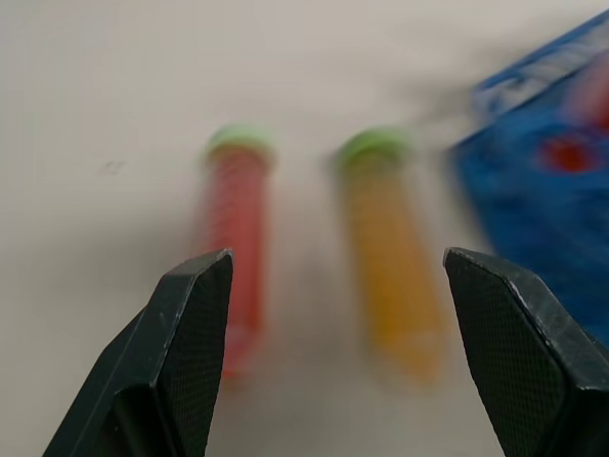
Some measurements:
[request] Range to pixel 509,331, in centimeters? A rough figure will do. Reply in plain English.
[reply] Around 7 cm.
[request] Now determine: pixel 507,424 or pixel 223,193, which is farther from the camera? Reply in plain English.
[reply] It's pixel 223,193.
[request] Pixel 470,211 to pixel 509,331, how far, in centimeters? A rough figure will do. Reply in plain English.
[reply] Approximately 14 cm.
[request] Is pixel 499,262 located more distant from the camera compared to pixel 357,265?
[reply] No.
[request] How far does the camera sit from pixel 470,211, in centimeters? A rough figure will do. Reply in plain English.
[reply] Maybe 20 cm.
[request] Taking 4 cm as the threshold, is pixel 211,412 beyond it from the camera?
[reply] Yes.
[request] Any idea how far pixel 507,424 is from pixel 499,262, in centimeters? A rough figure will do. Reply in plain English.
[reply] Approximately 3 cm.
